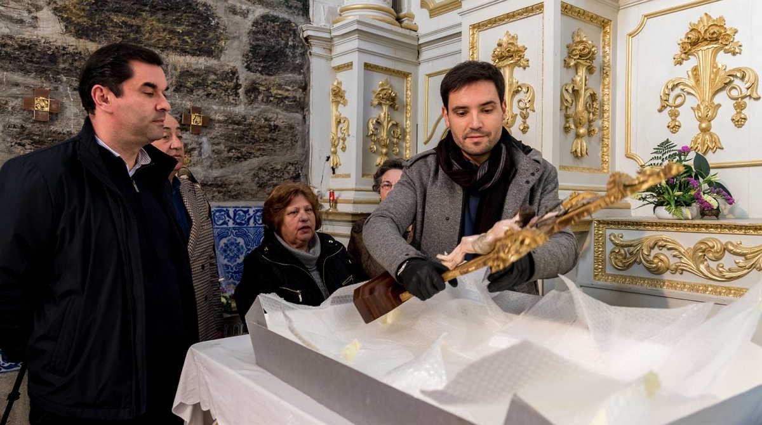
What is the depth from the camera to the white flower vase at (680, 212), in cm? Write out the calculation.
Opposite edges: (653, 213), (699, 212)
Actual size parallel to the image plane ≈ 21.7 cm
Size in pixels = √((699 - 653)² + (213 - 212)²) = 46 px
Focal length ≈ 530 px
Distance = focal length × actual size / size in pixels = 530 × 21.7 / 46 = 250.0 cm
